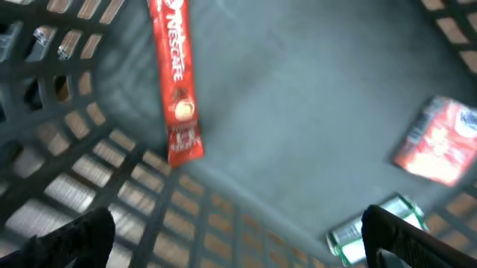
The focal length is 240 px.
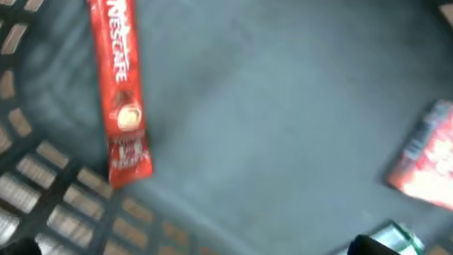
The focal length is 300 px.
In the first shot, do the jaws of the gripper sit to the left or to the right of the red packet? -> left
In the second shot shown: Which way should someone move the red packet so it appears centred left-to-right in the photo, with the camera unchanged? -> left
